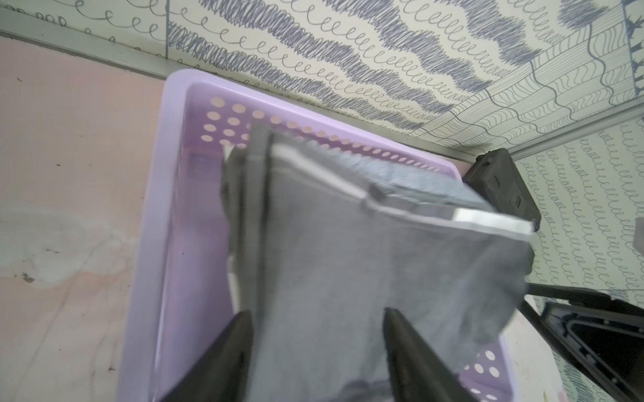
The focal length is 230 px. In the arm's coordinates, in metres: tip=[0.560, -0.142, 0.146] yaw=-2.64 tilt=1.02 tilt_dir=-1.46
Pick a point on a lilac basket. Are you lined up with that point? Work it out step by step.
Lilac basket: at (179, 314)
Spot straight below the gripper: (245, 317)
Error right in the image ≈ -0.047 m
Error up in the image ≈ 0.002 m
Image right, in the arm's axes = (cos(yaw), sin(yaw)) = (cos(-2.64), sin(-2.64)) = (-0.877, -0.481)
Image up, in the arm's axes = (-sin(yaw), cos(yaw)) = (0.481, -0.877)
Move = error right * image right + error up * image up = -0.047 * (-0.877, -0.481) + 0.002 * (0.481, -0.877) = (0.042, 0.021) m
Target = tip + move = (0.560, -0.142) + (0.042, 0.021) = (0.602, -0.121) m
Length of the move = sqrt(0.042^2 + 0.021^2) = 0.047 m
Lined up (within 0.02 m)? 0.047 >= 0.02, so no
